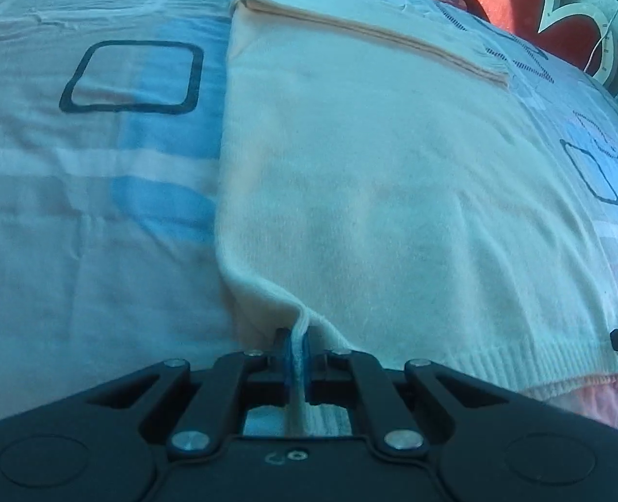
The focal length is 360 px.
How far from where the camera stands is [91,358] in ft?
0.430

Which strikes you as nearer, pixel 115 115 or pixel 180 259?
pixel 180 259

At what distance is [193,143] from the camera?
0.210m

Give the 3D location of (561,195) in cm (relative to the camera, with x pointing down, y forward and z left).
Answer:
(-5.7, 30.5, -26.4)

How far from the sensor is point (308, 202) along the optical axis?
205 millimetres

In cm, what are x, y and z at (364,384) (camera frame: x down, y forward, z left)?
(3.3, 8.5, -1.4)

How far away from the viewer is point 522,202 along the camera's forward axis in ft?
0.902

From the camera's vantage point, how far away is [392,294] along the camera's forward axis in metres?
0.187

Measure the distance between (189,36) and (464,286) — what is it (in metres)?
0.310

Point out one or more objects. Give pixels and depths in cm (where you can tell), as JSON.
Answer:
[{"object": "cream knitted sweater", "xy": [378, 174], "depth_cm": 23.4}, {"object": "band", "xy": [356, 27]}, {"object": "bed sheet", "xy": [63, 174], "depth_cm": 17.2}]

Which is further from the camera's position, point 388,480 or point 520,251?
point 520,251

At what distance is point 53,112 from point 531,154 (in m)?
0.444

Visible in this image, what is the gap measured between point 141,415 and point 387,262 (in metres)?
0.157

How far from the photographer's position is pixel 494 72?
0.408 metres

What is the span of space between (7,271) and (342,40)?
361 mm

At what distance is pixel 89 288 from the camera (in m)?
0.146

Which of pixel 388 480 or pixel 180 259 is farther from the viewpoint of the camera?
pixel 180 259

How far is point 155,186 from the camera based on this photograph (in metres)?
0.186
